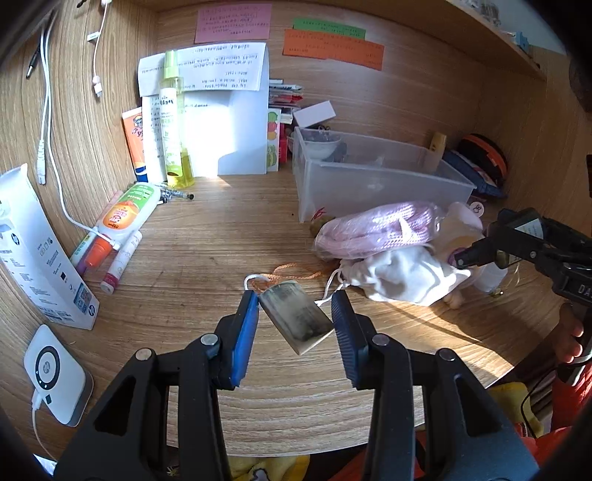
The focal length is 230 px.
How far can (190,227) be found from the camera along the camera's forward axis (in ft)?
0.814

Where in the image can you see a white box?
(41,255)

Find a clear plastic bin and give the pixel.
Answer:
[374,174]

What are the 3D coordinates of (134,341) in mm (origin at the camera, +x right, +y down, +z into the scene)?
(-129, 80, 134)

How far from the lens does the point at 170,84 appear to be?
21.9 centimetres

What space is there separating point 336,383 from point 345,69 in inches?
19.97

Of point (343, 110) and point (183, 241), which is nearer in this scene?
point (183, 241)

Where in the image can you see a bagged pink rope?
[377, 229]

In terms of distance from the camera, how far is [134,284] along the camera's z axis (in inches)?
6.92

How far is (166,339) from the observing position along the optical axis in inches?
5.61

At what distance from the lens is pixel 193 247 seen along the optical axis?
0.733 ft

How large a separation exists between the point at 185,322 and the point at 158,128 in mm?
301

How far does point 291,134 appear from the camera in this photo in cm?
35.3

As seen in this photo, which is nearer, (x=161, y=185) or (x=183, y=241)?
(x=183, y=241)

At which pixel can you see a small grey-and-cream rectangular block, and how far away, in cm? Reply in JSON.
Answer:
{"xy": [296, 318], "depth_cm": 11.3}

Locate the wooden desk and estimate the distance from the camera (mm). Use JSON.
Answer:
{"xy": [222, 237], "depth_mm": 240}

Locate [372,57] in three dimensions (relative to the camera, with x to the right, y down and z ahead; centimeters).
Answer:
(15.9, -38.1, 34.2)

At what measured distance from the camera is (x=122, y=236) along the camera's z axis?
202mm

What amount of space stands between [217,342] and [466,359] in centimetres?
19.9

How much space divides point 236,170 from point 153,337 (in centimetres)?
29.1

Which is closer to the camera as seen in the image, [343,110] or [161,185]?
[161,185]

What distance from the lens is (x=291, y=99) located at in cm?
30.9

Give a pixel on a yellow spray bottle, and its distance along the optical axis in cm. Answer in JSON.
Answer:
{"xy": [174, 122], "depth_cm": 25.5}
